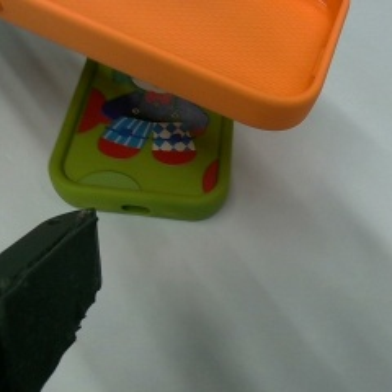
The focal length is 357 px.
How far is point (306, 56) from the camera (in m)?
0.116
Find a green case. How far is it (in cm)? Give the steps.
Position in the image: (141, 175)
Edges: (62, 125), (229, 187)
Apparent size = sqrt((229 - 62)**2 + (187 - 125)**2) = 178 px
True size ~ 7.8 cm
Distance = focal length * true size / apparent size = 357 * 7.8 / 178 = 15.6 cm
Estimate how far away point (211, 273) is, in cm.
14.4
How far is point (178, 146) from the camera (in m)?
0.157
